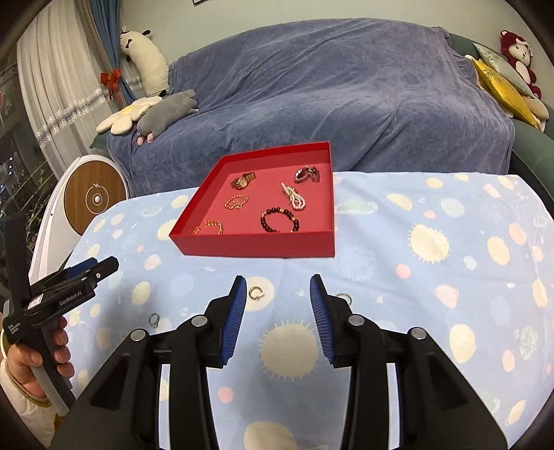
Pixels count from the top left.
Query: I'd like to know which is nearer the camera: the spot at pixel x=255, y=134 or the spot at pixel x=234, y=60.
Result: spot at pixel x=255, y=134
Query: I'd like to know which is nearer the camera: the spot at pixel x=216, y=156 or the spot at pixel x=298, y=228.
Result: spot at pixel x=298, y=228
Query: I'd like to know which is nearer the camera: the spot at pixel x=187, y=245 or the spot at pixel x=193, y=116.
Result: spot at pixel x=187, y=245
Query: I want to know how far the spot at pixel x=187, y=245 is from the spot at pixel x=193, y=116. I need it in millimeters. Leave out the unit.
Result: 1114
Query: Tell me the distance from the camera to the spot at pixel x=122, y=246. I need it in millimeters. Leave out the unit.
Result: 388
